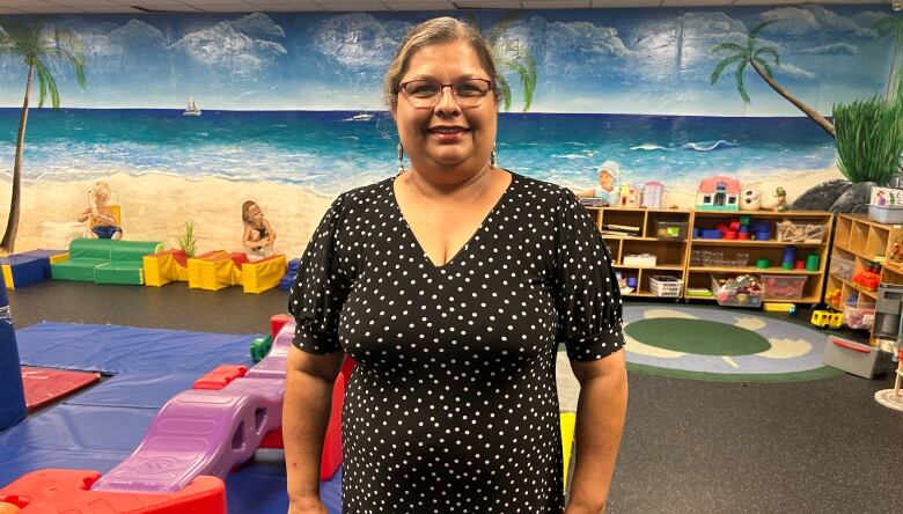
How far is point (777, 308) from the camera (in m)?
5.777
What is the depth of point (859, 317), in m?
4.898
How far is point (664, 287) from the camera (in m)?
5.988
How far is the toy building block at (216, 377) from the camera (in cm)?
289.2
